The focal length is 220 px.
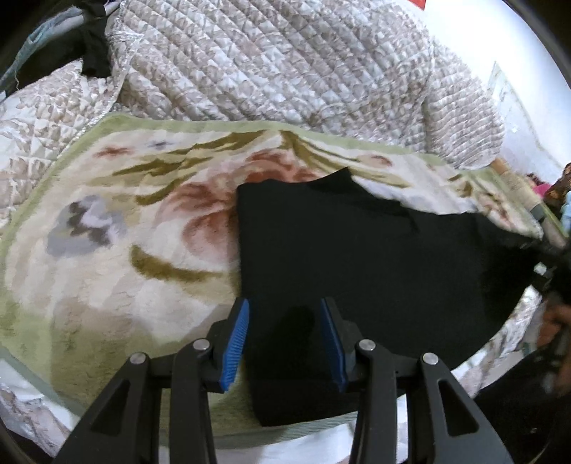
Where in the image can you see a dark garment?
[93,54]

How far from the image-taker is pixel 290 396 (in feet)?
0.344

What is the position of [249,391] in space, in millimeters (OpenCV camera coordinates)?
(-18, 81, 102)

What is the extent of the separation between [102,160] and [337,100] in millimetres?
493

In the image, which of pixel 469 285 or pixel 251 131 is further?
pixel 251 131

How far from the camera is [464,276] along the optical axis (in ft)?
0.651

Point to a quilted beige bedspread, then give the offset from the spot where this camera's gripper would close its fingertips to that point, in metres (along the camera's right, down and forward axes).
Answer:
(286, 64), offset (0.009, -0.444, 0.244)

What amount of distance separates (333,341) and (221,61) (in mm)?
526

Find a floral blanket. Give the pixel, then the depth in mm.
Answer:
(118, 250), 145 mm

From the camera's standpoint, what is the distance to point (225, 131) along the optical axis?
0.360m

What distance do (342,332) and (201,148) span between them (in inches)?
12.27

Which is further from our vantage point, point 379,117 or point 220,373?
point 379,117

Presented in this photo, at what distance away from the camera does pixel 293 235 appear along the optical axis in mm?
177

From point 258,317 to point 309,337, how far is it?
0.035 meters

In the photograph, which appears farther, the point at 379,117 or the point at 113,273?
the point at 379,117

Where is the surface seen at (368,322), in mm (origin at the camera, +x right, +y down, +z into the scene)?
(64, 57, 146)

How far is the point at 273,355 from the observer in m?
0.122

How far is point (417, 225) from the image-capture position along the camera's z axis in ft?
0.770

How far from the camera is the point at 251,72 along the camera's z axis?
14.53 inches

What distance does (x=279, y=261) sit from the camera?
16.1 centimetres
